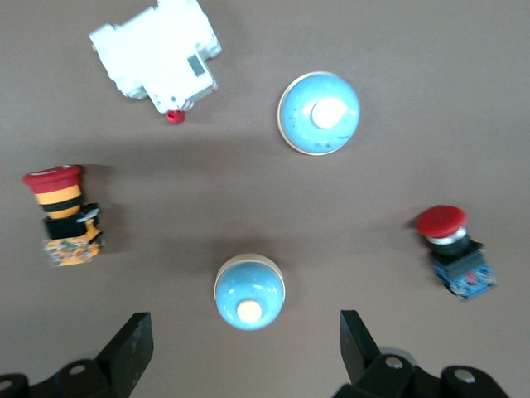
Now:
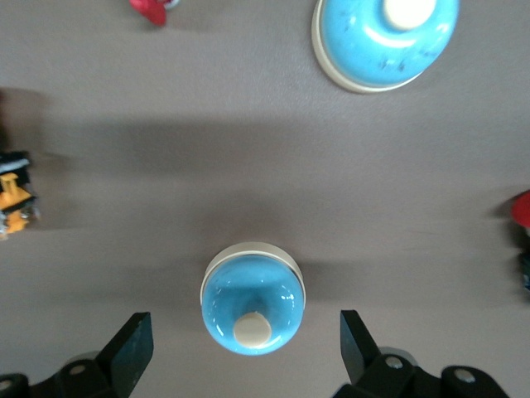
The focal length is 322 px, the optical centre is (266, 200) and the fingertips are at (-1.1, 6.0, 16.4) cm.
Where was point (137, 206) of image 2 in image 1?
[170, 234]
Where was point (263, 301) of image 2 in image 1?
[256, 292]
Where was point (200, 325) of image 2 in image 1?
[214, 309]
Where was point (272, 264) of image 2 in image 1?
[260, 268]
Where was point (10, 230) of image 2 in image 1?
[91, 254]
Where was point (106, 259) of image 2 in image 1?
[149, 269]
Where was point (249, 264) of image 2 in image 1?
[246, 269]
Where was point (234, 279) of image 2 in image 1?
[236, 278]
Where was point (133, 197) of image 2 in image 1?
[167, 229]
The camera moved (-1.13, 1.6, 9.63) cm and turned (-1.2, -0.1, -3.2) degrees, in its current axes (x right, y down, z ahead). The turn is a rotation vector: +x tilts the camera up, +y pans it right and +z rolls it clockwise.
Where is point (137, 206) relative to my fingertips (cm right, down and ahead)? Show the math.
Same point in image 1: (170, 234)
Lens distortion: small
Without the rotation = (170, 234) rotated by (1.2, 0.1, 3.2) degrees = (169, 222)
Shift in x = 169 - 137 = 32 px
Pixels from centre = 169 - 266 = -97 px
Depth = (focal length * move right - pixels from centre * move ahead) / shift = (322 * (-1.13) - (-97) * 9.63) / 32 = (-363.86 - (-934.11)) / 32 = 570.25 / 32 = 17.8 cm
Right of the camera = (x - centre x) * depth / focal length = (137 - 266) * 17.8 / 322 = -7.1 cm
Down from the camera = (y - centre y) * depth / focal length = (206 - 200) * 17.8 / 322 = 0.3 cm
From the fingertips = (right, down, depth) - fingertips = (-7.1, 0.3, 17.8) - (-1.1, 6.0, 16.4) = (-6.0, -5.7, 1.4) cm
Between the fingers? no
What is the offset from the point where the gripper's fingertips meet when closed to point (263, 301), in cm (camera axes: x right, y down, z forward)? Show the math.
Same point in image 1: (256, 292)
Lens distortion: small
Without the rotation = (256, 292) rotated by (1.2, 0.1, 3.2) degrees = (252, 284)
Shift in y = 284 - 301 = -17 px
Pixels from centre = 284 - 200 = 84 px
Depth = (focal length * move down - pixels from centre * move ahead) / shift = (322 * 1.6 - 84 * 9.63) / (-17) = (515.2 - 808.92) / (-17) = -293.72 / (-17) = 17.3 cm
Right of the camera = (x - centre x) * depth / focal length = (263 - 266) * 17.3 / 322 = -0.2 cm
Down from the camera = (y - centre y) * depth / focal length = (301 - 200) * 17.3 / 322 = 5.4 cm
From the fingertips = (right, down, depth) - fingertips = (-0.2, 5.4, 17.3) - (-1.1, 6.0, 16.4) = (0.9, -0.6, 0.9) cm
Between the fingers? maybe
